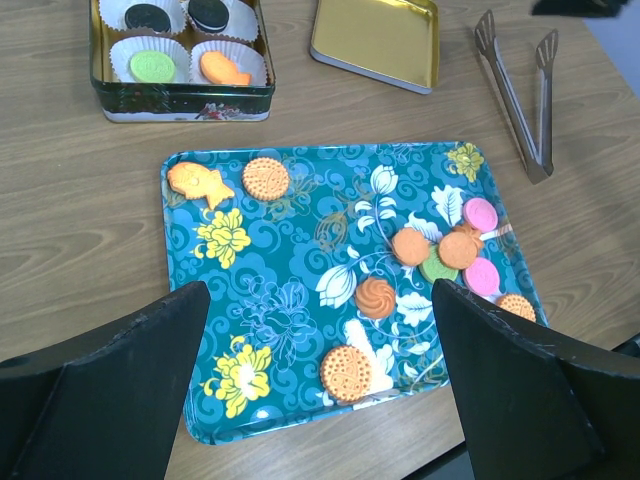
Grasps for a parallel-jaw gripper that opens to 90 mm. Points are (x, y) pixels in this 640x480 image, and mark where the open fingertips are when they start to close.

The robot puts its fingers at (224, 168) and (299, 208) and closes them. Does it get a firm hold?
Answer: Yes

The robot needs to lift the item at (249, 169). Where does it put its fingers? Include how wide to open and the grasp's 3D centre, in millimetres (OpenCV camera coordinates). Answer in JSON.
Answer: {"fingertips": [[232, 174], [296, 192]], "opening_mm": 69, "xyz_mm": [-61, -62, 410]}

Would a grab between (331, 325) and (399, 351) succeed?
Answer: No

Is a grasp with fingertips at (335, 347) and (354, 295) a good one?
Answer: No

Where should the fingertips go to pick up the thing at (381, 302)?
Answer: [[348, 312], [400, 285]]

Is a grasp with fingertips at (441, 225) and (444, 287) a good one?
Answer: Yes

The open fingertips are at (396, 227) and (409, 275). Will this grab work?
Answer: Yes

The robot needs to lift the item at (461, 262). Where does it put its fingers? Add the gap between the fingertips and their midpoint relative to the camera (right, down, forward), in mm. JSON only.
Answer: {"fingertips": [[395, 224], [446, 284]], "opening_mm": 85, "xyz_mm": [106, 12, 428]}

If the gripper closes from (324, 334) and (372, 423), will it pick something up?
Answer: Yes

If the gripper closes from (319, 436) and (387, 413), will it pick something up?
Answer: No

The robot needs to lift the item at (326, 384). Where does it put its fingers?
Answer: [[324, 340], [361, 420]]

